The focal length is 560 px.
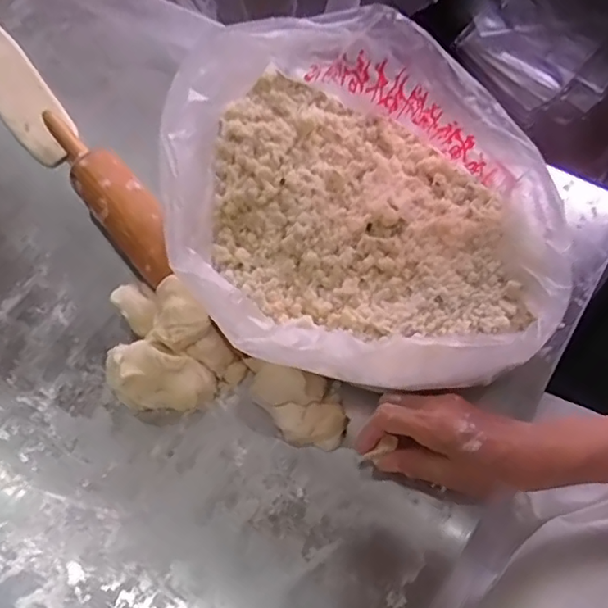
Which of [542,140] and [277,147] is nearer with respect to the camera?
[277,147]

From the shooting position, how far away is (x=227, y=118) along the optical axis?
556mm

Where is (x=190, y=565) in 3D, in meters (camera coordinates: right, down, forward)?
(-0.094, 0.217, 0.455)

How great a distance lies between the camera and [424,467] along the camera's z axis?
1.364 ft

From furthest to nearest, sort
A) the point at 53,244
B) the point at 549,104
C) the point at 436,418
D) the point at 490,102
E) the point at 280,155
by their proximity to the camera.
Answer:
the point at 549,104 → the point at 53,244 → the point at 280,155 → the point at 490,102 → the point at 436,418

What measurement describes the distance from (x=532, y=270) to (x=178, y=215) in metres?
0.269

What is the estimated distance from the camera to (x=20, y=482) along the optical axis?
50.0 cm

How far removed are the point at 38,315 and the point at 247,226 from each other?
226 mm

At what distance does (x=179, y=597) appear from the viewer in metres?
0.445

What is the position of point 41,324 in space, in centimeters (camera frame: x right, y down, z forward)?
(-25.1, 2.3, 56.7)

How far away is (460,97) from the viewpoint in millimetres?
448

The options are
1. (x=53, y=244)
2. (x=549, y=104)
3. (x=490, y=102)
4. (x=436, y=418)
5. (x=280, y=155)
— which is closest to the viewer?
(x=436, y=418)

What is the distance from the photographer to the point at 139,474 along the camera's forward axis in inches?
19.33

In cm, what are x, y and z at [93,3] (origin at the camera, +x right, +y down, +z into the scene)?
(-24.6, -35.1, 73.4)

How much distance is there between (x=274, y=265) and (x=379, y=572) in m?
0.280

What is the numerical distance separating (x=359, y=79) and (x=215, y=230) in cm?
17.6

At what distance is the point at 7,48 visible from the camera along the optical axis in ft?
2.320

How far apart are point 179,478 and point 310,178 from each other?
0.962 feet

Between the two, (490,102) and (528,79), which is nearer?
(490,102)

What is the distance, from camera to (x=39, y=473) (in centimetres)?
50.3

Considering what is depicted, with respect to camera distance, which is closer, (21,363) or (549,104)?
(21,363)

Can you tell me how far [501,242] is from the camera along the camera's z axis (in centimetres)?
45.5

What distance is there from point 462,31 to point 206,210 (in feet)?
2.319
